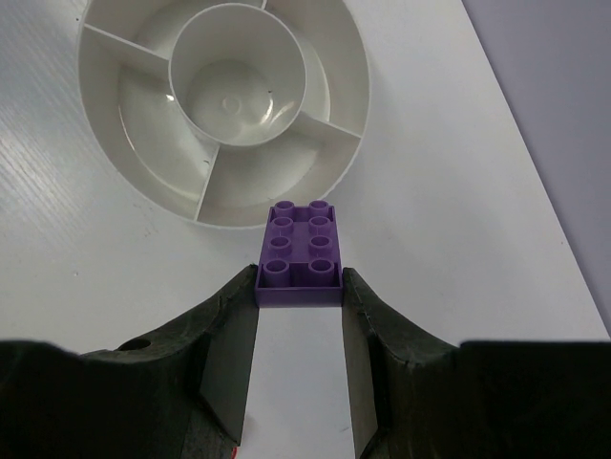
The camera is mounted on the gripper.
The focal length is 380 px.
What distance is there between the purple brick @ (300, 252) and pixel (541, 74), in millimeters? Approx. 275mm.
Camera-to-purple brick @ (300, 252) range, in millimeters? Approx. 147mm.
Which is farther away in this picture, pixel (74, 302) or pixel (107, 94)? Pixel (74, 302).
